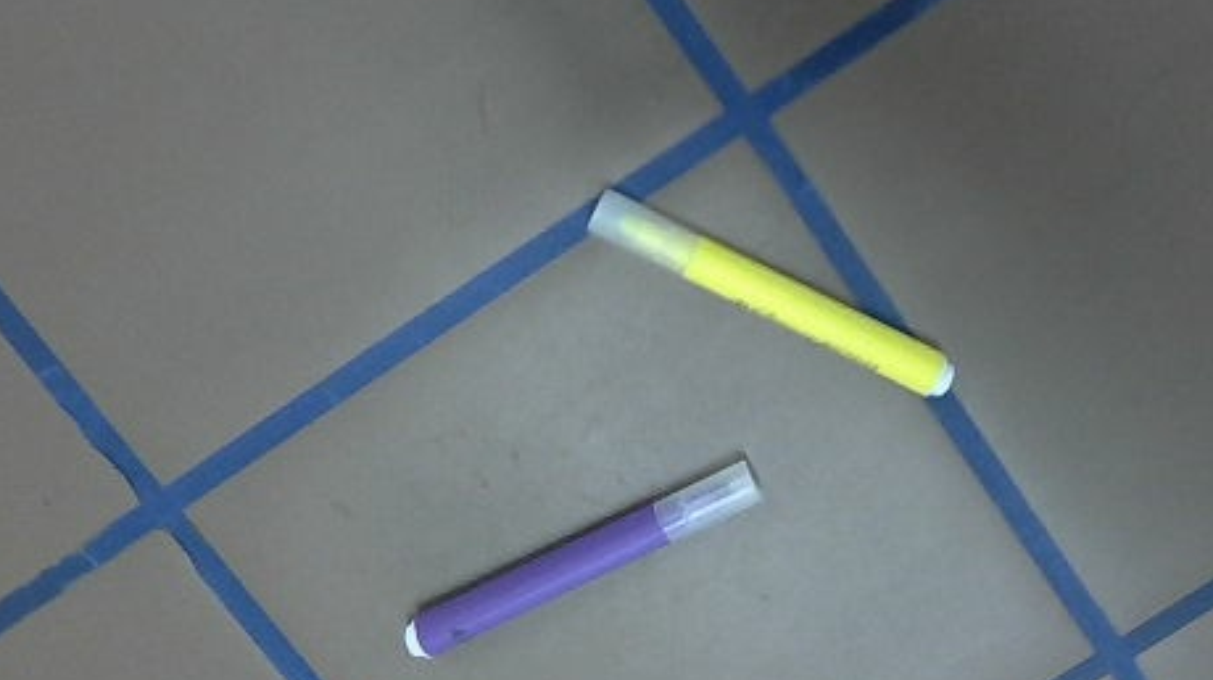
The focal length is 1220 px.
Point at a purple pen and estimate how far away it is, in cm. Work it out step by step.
Location: (642, 531)
Endpoints: (404, 643), (755, 478)
Size in the image = sqrt((755 - 404)^2 + (643 - 478)^2) = 388 px
Physical size: about 13.4 cm
Depth = focal length * physical size / size in the image = 1220 * 13.4 / 388 = 42.1 cm
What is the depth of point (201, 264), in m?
0.405
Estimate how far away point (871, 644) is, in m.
0.441
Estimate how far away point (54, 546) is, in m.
0.420
